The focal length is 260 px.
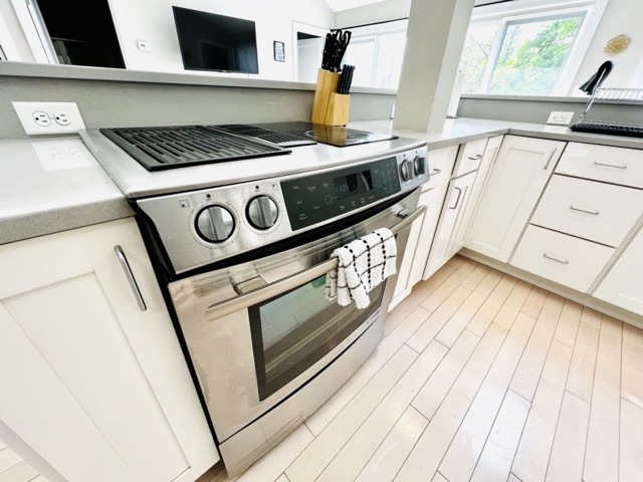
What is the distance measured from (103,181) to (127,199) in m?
0.09

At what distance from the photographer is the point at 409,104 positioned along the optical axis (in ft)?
3.97

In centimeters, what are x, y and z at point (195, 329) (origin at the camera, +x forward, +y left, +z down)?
(46, 22, 16)

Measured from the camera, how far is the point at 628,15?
2.21m

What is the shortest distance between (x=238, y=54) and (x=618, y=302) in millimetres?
4630

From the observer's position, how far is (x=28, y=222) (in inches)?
12.0

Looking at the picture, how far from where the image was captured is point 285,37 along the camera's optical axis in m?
4.11

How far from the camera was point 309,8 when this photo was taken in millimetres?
4336

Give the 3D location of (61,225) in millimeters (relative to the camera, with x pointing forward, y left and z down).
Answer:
(326, 328, -20)

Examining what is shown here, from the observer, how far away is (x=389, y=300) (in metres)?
1.06

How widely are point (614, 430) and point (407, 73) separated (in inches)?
65.0

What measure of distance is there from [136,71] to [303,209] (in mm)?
672

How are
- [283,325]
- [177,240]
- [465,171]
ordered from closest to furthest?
1. [177,240]
2. [283,325]
3. [465,171]

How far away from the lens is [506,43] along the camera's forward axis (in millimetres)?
2939

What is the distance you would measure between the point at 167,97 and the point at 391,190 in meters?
0.74

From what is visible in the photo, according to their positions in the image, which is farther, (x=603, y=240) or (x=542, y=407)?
(x=603, y=240)

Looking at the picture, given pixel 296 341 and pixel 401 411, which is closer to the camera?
pixel 296 341

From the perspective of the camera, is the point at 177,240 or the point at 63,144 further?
the point at 63,144

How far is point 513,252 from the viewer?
1652 millimetres

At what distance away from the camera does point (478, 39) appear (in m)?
3.15

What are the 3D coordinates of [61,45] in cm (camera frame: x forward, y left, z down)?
(226, 227, -171)

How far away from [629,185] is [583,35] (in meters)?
2.35

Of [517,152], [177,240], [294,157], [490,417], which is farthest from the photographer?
[517,152]
